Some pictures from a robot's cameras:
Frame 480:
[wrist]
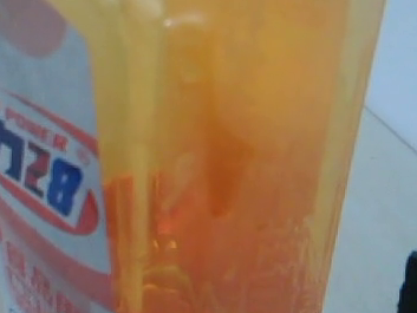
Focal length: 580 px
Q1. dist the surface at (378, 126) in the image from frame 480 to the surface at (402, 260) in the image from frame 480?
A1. Somewhere around 12.3 cm.

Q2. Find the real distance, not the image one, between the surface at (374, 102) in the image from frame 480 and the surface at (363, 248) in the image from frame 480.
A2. Approximately 13.4 cm.

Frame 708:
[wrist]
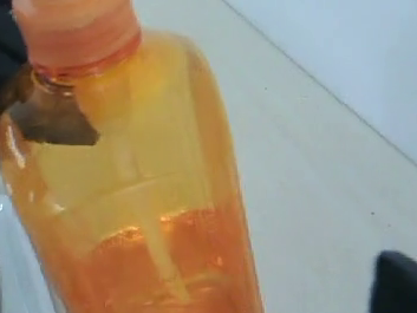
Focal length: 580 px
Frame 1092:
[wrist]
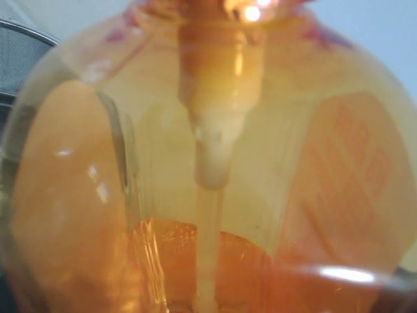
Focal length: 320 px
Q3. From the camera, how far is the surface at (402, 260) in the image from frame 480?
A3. Somewhere near 30.1 cm.

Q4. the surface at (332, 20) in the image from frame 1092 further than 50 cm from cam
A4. No

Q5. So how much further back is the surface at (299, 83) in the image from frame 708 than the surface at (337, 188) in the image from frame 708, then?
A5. The surface at (299, 83) in the image from frame 708 is 10.3 cm farther back.

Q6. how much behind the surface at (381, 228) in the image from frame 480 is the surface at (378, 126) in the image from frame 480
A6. 8.0 cm behind.

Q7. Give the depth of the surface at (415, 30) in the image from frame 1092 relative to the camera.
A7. Looks like 32.5 cm.

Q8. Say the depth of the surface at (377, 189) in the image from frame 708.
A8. It's 40.9 cm away.

